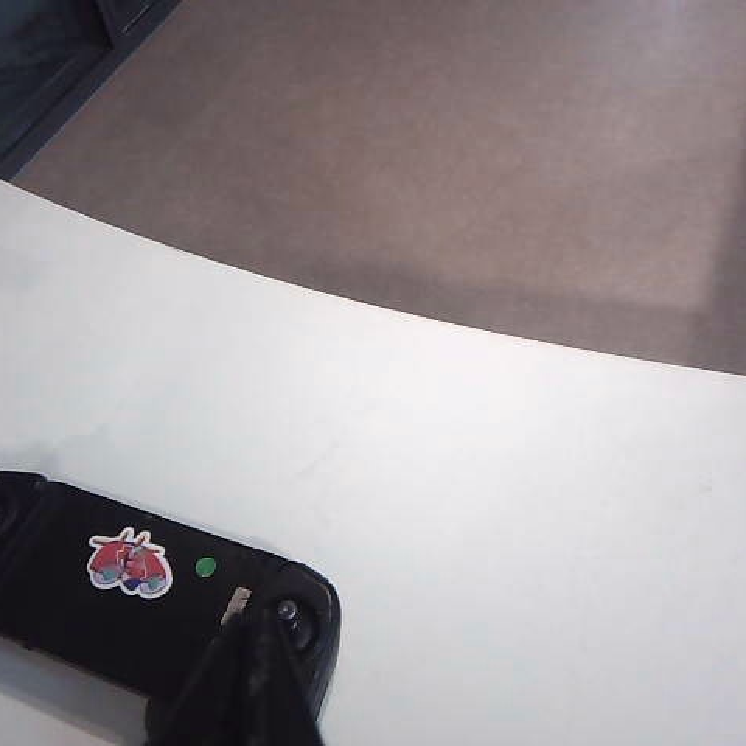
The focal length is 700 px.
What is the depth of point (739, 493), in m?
0.37
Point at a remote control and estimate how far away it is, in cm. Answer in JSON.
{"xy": [50, 585], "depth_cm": 34.8}
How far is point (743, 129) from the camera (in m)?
1.55
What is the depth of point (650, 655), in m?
0.33
